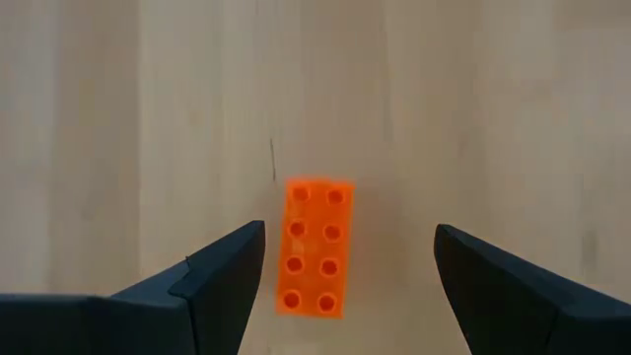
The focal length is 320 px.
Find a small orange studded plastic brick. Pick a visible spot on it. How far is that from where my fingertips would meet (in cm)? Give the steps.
Where the fingertips would meet: at (348, 236), depth ≈ 11.0 cm
Small orange studded plastic brick: at (317, 246), depth ≈ 14.9 cm
Ahead = object depth − fingertip depth = 14.9 − 11.0 = 3.9 cm
Right of the fingertips ≈ -1.0 cm
Down from the fingertips ≈ 1.1 cm
Distance = √(ahead² + right² + down²) = √(3.9² + (-1.0)² + 1.1²) = 4.2 cm
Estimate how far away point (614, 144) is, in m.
0.18
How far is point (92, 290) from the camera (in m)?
0.17
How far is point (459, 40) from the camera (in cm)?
18.6
